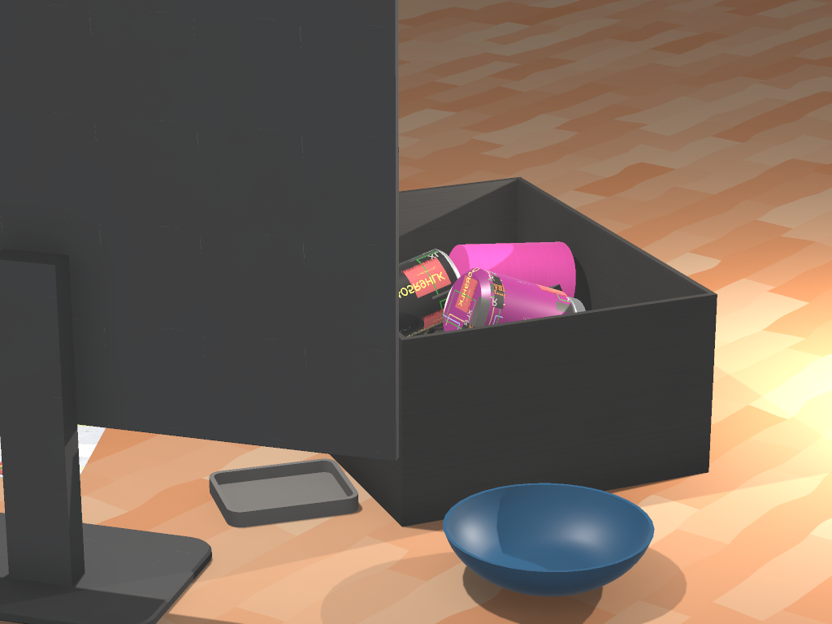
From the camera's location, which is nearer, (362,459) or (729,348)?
(362,459)

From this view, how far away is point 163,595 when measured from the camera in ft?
6.01

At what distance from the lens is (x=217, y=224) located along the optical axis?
5.704 ft

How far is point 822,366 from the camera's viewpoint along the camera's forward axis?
234.6 centimetres

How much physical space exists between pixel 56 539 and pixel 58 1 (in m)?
0.43

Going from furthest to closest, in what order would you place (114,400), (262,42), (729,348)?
1. (729,348)
2. (114,400)
3. (262,42)

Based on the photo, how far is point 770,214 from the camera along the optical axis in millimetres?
2838

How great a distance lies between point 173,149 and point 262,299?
13.1 cm

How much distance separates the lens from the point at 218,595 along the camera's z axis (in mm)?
1857

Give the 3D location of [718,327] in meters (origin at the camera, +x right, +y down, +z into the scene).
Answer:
(0.320, 0.017, 2.452)

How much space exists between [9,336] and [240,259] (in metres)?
0.20

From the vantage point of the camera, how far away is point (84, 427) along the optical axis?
218.7 centimetres

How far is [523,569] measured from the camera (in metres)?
1.80

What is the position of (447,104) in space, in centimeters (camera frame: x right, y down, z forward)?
(4.5, -29.9, 334.2)

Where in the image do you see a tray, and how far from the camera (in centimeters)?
(283,492), 203.9 centimeters

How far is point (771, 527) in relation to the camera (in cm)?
198.0

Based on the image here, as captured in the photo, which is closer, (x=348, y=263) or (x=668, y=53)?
(x=348, y=263)

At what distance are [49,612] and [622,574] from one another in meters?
0.45
